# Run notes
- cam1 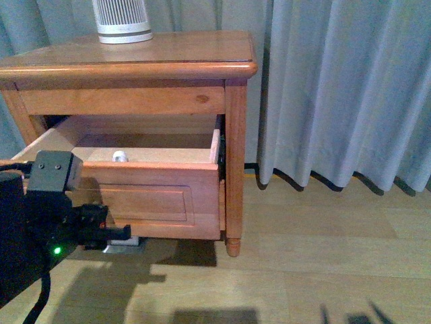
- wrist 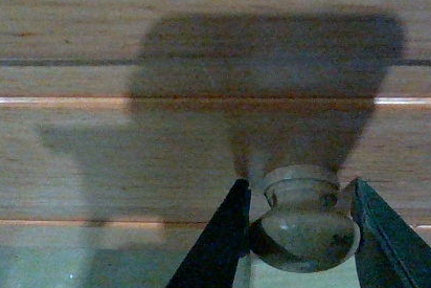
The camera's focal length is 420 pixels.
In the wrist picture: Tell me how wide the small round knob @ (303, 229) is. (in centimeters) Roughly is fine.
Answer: 2 centimeters
